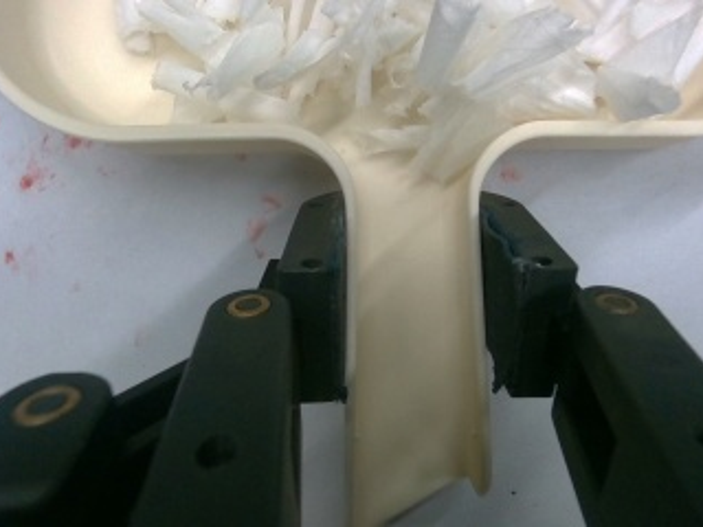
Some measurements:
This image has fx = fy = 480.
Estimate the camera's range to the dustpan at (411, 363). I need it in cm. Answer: 9.6 cm
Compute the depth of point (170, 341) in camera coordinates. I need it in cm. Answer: 12.0 cm
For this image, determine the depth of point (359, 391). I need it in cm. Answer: 9.6 cm
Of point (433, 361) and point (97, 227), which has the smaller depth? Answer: point (433, 361)
